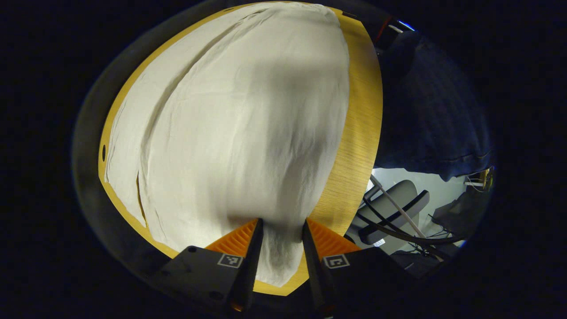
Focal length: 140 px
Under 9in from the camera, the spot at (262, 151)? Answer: yes
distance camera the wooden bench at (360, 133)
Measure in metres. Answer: 0.149m
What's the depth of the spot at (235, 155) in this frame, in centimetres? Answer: 14.5cm
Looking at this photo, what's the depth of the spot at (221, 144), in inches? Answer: 5.8in
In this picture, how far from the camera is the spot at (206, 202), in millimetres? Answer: 149mm
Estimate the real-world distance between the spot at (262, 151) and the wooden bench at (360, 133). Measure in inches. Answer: 4.7in
